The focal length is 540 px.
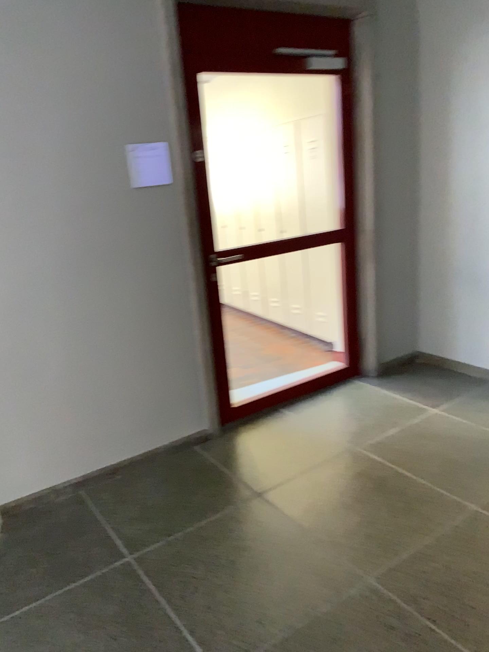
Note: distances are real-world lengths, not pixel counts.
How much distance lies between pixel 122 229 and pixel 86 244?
7.9 inches

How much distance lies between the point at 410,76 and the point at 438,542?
2.82 meters

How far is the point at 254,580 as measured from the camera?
210cm

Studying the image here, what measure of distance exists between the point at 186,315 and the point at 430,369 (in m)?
1.99

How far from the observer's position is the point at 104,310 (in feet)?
9.10

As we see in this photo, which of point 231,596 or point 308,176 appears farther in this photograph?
point 308,176

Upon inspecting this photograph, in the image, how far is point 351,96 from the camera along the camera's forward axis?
3527mm

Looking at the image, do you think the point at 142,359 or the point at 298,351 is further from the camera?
the point at 298,351

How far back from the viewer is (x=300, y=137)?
4.37 metres

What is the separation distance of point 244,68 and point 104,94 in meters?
0.82

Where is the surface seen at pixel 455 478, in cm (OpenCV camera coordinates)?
(103, 77, 261)

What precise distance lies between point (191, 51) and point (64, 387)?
1.90m

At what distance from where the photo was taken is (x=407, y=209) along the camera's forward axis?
384 cm

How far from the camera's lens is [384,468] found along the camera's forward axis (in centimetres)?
276

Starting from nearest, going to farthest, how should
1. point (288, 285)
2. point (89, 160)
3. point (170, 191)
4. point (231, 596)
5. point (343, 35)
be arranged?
point (231, 596) < point (89, 160) < point (170, 191) < point (343, 35) < point (288, 285)

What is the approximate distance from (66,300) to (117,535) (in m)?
1.13

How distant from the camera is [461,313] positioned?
3822 mm

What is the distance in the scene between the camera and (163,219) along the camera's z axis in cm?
285

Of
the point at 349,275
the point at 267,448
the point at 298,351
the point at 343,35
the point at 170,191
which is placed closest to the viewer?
the point at 170,191

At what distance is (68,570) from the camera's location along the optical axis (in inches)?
88.0

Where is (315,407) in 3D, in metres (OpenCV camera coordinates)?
(0.47, 0.58, 3.54)

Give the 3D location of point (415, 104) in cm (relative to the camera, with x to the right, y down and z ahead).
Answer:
(116, -145, 365)

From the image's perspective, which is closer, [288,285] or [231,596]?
[231,596]
